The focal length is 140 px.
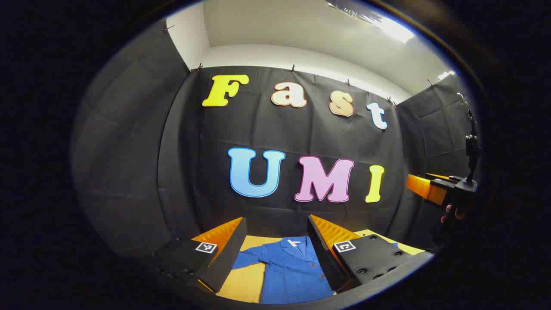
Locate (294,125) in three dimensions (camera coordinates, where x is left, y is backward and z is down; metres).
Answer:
(-0.119, -0.792, -0.227)

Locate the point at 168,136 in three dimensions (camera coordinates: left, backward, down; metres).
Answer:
(0.686, -0.684, -0.164)

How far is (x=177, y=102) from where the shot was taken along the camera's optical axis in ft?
2.315

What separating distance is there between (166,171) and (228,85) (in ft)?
2.470

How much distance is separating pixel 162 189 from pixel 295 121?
3.143ft

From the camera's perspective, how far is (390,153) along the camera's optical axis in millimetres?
822

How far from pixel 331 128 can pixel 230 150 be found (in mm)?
634

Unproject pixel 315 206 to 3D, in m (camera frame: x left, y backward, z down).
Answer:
(-0.256, -0.784, 0.342)

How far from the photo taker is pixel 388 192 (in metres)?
0.815

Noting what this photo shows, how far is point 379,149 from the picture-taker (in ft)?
2.672

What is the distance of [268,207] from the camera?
771mm

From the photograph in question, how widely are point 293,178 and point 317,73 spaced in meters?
0.954

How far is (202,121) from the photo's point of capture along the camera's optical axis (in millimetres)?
761

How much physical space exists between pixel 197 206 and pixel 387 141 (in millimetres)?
1504

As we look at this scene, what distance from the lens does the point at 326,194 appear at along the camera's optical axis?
0.788 m

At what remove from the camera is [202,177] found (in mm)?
757

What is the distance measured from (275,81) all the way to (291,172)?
0.682 metres

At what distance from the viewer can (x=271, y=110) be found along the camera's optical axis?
2.582 ft
